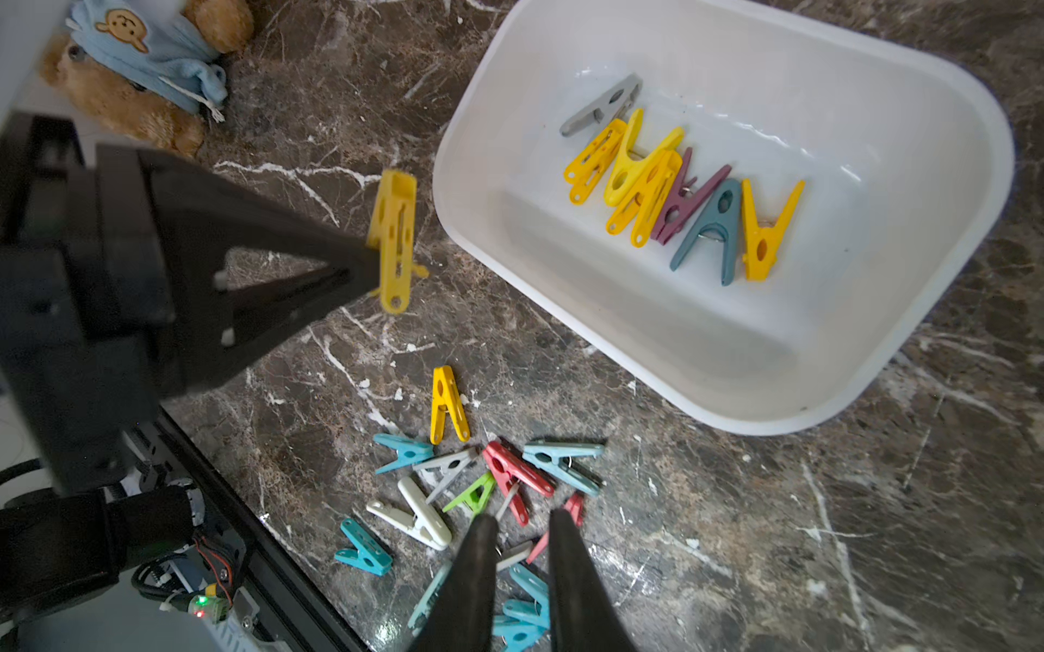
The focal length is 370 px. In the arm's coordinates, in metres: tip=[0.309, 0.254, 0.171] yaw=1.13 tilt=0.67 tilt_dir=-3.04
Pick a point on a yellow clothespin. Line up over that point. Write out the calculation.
Yellow clothespin: pixel (392, 243)
Spot straight below the gripper: (614, 430)
Error right in the picture ≈ -0.073 m
Error up in the picture ≈ 0.088 m
Picture right, in the arm's axes = (cos(yaw), sin(yaw)) = (cos(1.13), sin(1.13)) = (0.427, 0.904)
Picture up, in the arm's axes = (-sin(yaw), cos(yaw)) = (-0.904, 0.427)
Move = error right * picture right + error up * picture up = -0.073 * (0.427, 0.904) + 0.088 * (-0.904, 0.427) = (-0.111, -0.028) m
Target = tip + move = (0.309, 0.254) + (-0.111, -0.028) = (0.198, 0.226) m
Length of the move = sqrt((-0.111)^2 + (-0.028)^2) = 0.114 m
Lined up before the move (within 0.02 m)? 0.114 >= 0.02, so no
